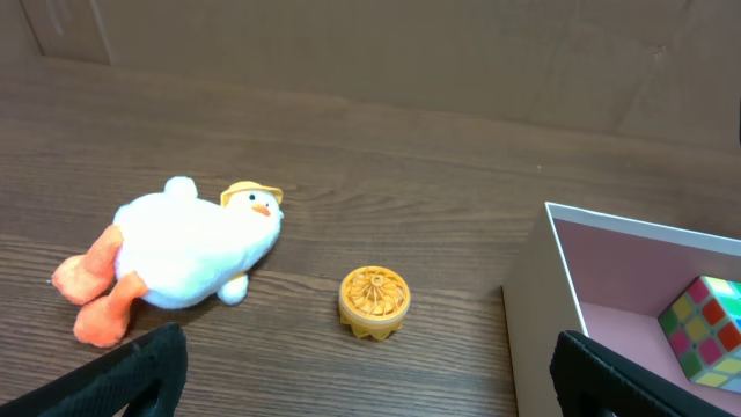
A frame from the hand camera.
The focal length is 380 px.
Question: If the colour cube at (701, 319) drifted to the left in the image, would it gain clearance from the duck at (181, 244)?
A) no
B) yes
Answer: A) no

Question: The arm must reach the colour cube at (701, 319), starting from the duck at (181, 244); which direction across the image is that, right or left?
A) left
B) right
Answer: B) right

Question: Which direction, left or right, would you tug the box at (606, 266) to get it nearer the middle of the image?
A) right
B) left
Answer: B) left

Question: Splitting the image down the middle, would the left piece hold less or more of the box at (606, 266) than the right piece?
A) less
B) more
Answer: A) less

Question: Suppose the image is rotated 180 degrees. Which of the duck at (181, 244) or the colour cube at (701, 319) would end up nearer the top edge?
A) the duck
B) the colour cube
Answer: B) the colour cube

